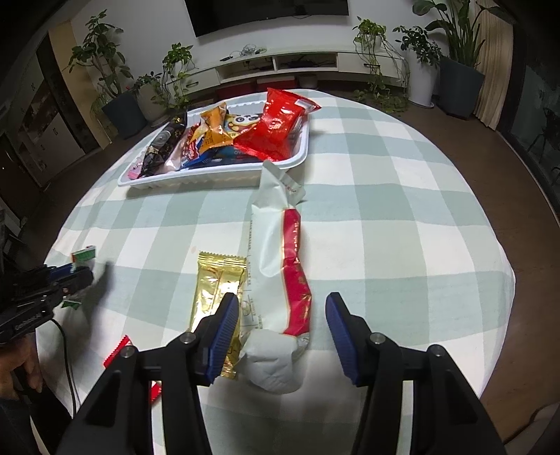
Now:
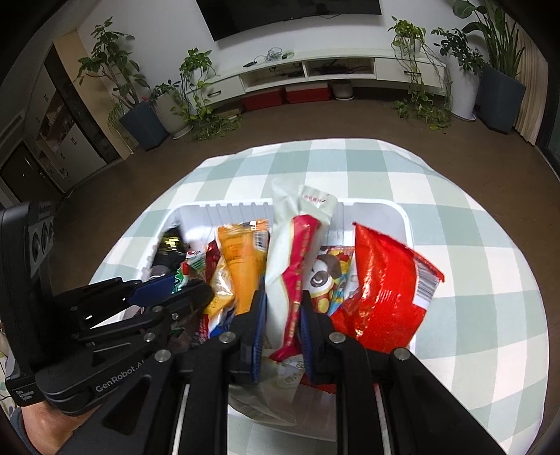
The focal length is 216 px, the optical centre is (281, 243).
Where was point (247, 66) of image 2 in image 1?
[224, 60]
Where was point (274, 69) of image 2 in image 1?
[247, 63]
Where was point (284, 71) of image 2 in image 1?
[257, 65]
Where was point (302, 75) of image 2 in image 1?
[272, 69]
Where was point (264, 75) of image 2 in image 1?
[238, 69]
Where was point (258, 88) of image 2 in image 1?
[232, 80]
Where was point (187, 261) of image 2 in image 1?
moved
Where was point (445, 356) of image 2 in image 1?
[341, 153]
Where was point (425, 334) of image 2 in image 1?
[323, 145]
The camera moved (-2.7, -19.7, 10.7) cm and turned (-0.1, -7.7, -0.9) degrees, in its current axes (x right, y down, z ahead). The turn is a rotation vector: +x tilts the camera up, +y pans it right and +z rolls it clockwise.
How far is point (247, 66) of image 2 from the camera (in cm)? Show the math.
Match in image 1: (224, 60)
Lens distortion: too large to triangulate
Depth by eye ≈ 121.8 cm
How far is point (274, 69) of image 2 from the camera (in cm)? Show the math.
Match in image 1: (247, 63)
Lens distortion: too large to triangulate
Depth by eye ≈ 130.4 cm
